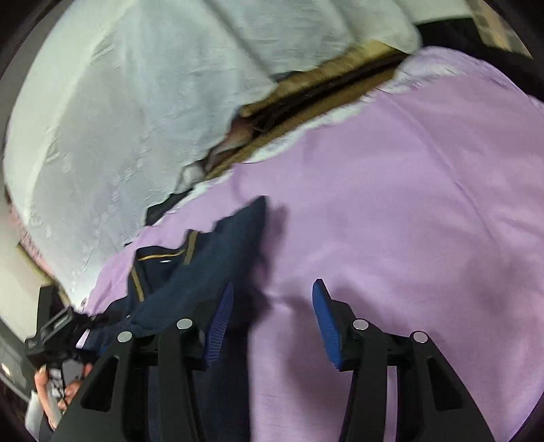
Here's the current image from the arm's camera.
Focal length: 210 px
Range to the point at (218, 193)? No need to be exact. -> Around 12 in.
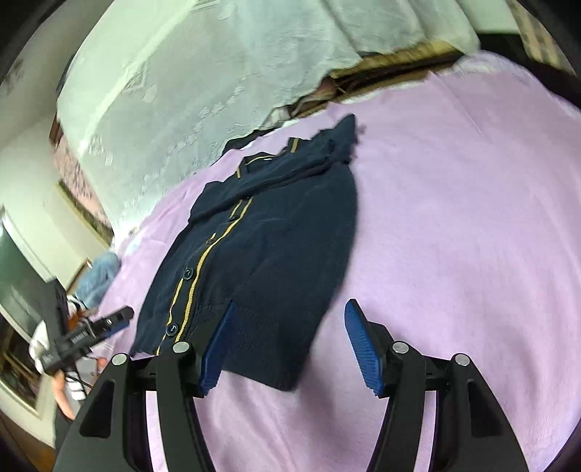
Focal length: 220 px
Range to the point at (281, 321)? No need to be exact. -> Around 6 in.
